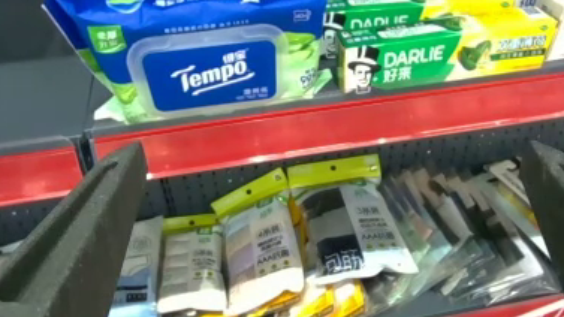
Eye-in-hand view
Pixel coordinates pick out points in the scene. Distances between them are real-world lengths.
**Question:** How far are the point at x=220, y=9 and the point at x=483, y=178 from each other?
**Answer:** 901 millimetres

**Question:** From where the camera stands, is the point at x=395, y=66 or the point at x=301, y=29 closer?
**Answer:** the point at x=301, y=29

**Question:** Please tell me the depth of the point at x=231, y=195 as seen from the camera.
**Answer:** 856 millimetres

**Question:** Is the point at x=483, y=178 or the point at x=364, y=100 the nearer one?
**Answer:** the point at x=364, y=100

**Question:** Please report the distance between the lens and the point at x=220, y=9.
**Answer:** 356 millimetres

